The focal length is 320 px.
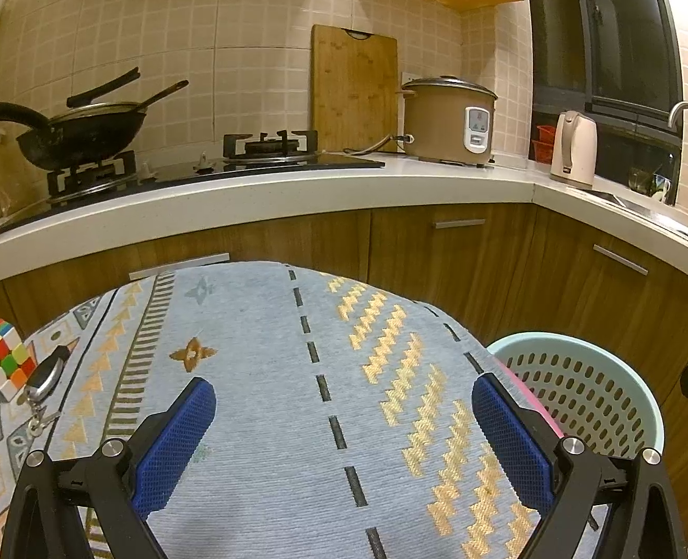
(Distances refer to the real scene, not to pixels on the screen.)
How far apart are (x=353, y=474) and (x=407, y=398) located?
0.07 metres

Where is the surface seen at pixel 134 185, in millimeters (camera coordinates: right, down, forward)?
(-326, -149, 407)

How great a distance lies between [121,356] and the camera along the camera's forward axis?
23.9 cm

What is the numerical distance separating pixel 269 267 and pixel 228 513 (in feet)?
0.91

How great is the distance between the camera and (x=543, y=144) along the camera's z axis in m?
1.03

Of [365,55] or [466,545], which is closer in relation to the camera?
[466,545]

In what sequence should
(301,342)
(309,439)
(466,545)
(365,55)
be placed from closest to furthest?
(466,545) < (309,439) < (301,342) < (365,55)

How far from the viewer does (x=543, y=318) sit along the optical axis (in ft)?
2.27

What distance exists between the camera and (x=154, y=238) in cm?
35.6

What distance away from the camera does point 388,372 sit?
0.772 feet

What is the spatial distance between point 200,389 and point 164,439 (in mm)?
28

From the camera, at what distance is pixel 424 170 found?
582 millimetres

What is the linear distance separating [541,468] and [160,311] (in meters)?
0.35

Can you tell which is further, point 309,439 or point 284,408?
point 284,408

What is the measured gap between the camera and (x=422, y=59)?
98.3 cm

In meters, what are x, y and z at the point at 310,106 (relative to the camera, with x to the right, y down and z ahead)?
(-0.107, -0.548, 0.907)

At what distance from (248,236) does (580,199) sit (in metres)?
0.65

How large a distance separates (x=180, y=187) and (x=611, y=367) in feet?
2.13

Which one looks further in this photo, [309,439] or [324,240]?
[324,240]

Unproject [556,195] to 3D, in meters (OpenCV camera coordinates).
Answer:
(0.476, -0.193, 0.588)

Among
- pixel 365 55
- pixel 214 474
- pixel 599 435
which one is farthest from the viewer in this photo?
pixel 365 55

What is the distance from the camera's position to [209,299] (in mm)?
322

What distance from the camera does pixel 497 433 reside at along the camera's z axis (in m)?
0.09
